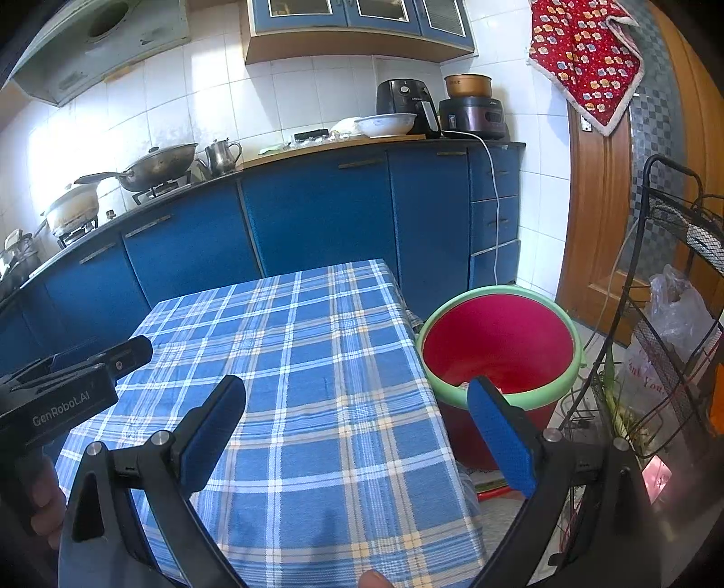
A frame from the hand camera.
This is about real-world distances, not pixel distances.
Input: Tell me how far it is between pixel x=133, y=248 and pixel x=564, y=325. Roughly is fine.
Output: roughly 99 centimeters
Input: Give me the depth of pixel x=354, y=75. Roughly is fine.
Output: roughly 105 centimeters
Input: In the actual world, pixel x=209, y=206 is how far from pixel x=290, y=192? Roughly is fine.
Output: roughly 23 centimeters
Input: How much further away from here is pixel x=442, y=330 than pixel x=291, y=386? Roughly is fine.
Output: roughly 14 centimeters
